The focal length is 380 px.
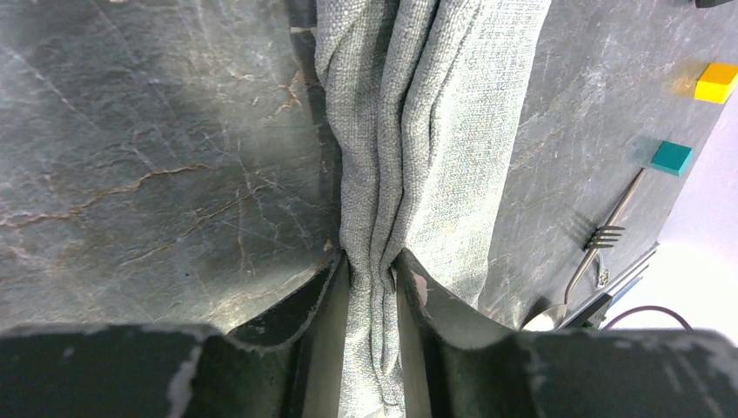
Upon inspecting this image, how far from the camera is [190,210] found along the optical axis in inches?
4.12

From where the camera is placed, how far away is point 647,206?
0.47 m

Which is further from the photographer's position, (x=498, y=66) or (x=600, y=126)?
(x=600, y=126)

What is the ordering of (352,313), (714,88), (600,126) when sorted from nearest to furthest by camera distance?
(352,313) < (600,126) < (714,88)

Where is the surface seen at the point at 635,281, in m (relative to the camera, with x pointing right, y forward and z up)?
(0.446, 0.638, -0.123)

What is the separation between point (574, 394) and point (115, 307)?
0.376 ft

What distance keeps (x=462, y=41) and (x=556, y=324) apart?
0.37 m

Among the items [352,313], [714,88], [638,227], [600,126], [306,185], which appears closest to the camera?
[306,185]

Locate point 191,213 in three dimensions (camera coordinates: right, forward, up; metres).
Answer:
(-0.051, 0.105, -0.001)

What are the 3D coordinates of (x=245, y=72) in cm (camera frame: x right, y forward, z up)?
(-3.4, 9.8, 3.6)

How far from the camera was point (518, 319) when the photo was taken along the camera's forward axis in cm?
32.6

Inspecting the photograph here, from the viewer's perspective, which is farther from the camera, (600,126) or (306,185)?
(600,126)

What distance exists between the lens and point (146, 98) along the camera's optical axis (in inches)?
3.42

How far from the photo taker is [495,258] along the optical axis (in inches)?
9.57

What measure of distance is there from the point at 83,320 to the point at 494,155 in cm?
15.1

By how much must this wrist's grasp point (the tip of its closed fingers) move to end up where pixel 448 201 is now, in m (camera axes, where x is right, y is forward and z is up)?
(0.032, 0.005, 0.022)

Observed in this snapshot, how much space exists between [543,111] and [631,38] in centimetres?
9.5

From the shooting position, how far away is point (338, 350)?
0.353 ft

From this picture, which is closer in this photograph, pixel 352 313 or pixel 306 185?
pixel 306 185

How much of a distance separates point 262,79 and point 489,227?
127 mm

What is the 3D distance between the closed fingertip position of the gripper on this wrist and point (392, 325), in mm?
33

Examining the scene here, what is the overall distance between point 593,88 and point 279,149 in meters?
0.21

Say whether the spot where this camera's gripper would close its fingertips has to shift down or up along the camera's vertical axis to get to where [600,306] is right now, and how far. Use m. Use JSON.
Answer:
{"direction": "down", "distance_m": 0.112}

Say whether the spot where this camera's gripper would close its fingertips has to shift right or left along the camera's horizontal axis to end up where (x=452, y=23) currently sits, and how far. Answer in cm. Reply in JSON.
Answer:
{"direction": "right", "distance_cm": 2.4}

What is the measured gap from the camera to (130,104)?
86 mm

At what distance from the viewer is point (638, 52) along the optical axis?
252 mm

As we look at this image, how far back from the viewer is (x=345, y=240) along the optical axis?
138mm
